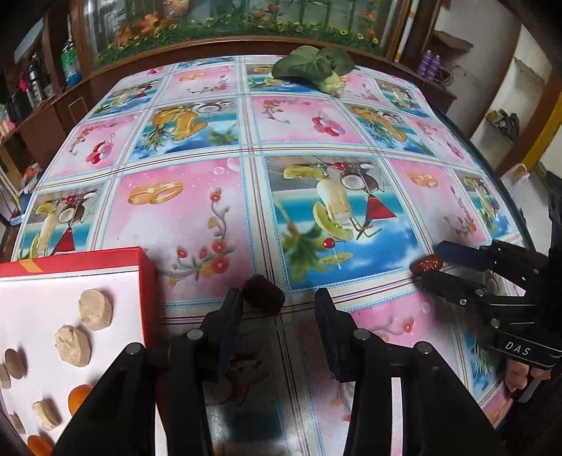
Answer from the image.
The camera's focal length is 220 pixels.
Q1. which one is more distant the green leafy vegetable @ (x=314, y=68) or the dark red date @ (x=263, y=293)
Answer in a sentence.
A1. Of the green leafy vegetable @ (x=314, y=68) and the dark red date @ (x=263, y=293), the one sitting further away is the green leafy vegetable.

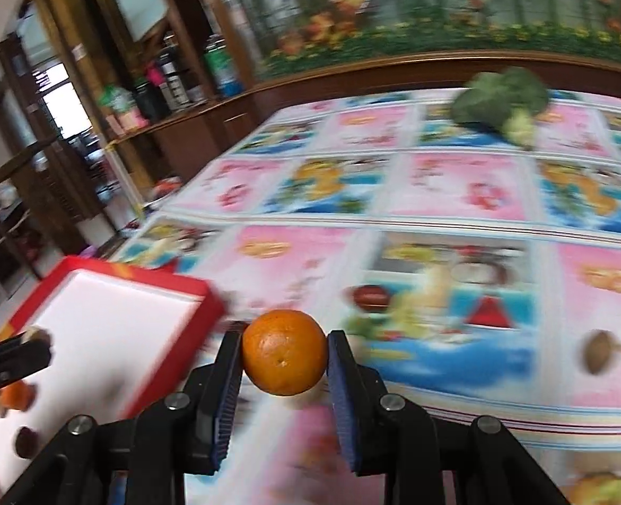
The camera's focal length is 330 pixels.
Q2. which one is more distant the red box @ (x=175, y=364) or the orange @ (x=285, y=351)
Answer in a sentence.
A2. Of the red box @ (x=175, y=364) and the orange @ (x=285, y=351), the one sitting further away is the red box.

